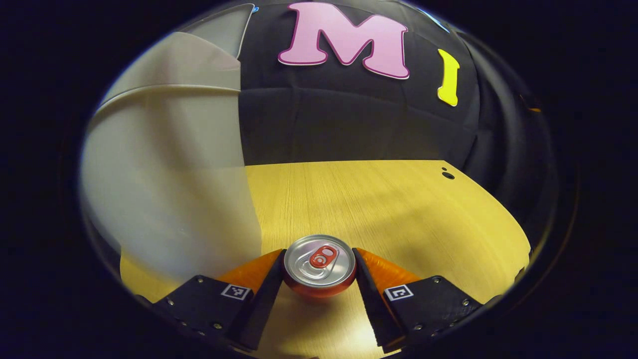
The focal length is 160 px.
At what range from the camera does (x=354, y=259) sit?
111 mm

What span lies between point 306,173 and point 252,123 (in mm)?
219

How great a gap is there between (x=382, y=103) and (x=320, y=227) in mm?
404

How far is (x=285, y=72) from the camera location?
282mm

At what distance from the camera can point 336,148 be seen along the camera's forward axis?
480 millimetres

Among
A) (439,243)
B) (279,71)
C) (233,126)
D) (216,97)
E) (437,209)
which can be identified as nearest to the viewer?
(216,97)

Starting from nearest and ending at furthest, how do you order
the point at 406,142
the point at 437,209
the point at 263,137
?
the point at 437,209
the point at 263,137
the point at 406,142

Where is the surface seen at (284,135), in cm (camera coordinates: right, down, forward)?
(-9.7, -15.5, 41.9)

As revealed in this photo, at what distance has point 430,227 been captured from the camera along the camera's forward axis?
0.870 ft

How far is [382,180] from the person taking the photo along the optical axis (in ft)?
1.389

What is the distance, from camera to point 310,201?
347 millimetres

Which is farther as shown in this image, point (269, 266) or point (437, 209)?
point (437, 209)

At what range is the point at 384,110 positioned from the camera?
0.392 meters

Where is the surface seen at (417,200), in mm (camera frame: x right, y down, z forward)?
(248, 45, 344)

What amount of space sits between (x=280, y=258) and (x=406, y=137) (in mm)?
553

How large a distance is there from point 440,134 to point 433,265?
0.549 meters

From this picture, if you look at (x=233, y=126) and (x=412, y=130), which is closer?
(x=233, y=126)

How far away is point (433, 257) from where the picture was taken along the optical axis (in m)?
0.202

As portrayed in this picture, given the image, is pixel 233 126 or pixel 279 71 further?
pixel 279 71

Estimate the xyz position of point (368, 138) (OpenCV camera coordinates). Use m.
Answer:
(0.154, -0.164, 0.466)

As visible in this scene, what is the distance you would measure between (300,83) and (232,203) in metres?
0.343

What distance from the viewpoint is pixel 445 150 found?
525 millimetres

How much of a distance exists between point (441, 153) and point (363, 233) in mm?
589
